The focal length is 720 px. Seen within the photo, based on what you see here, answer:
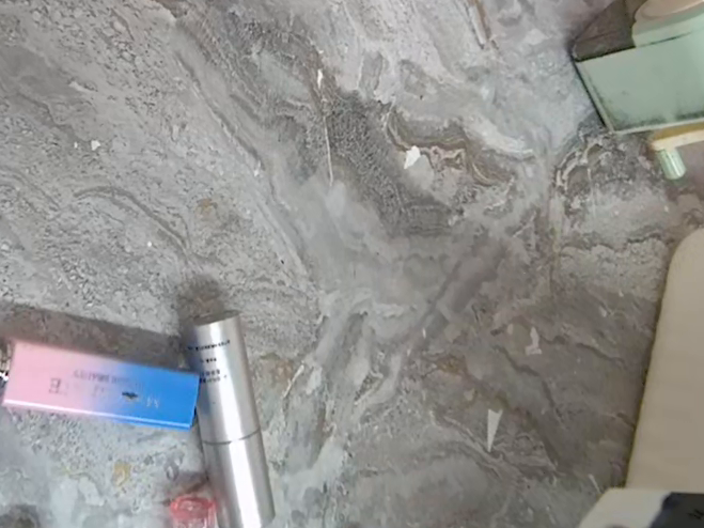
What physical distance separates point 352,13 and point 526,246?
0.148 metres

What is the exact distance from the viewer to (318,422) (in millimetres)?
317

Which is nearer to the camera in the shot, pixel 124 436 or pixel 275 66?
pixel 124 436

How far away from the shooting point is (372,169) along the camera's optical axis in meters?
0.334

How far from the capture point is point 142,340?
268 mm

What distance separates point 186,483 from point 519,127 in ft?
0.783

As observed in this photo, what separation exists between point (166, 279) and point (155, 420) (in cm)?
4.9

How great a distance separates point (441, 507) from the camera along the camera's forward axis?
35.7cm

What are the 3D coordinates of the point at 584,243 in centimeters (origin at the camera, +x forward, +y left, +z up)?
(42.5, -12.4, 1.4)

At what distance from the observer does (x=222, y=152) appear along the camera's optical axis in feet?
0.939

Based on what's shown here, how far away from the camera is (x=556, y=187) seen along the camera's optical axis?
0.411 metres

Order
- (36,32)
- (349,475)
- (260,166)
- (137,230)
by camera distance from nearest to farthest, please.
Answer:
(36,32) → (137,230) → (260,166) → (349,475)

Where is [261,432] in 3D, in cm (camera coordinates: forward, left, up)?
(30.0, 3.9, -6.2)

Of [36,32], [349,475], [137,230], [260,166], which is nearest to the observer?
[36,32]

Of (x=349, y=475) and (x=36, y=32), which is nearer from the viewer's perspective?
(x=36, y=32)

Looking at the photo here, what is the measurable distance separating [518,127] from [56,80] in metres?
0.245

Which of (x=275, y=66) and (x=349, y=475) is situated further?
(x=349, y=475)

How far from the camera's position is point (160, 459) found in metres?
0.274

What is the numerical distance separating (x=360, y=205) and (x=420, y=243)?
3.8cm

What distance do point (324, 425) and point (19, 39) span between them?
0.628 feet

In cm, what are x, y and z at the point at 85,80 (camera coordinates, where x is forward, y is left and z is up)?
(25.1, 10.0, 6.4)

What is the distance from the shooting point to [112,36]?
0.842 feet

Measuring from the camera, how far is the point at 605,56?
403 mm
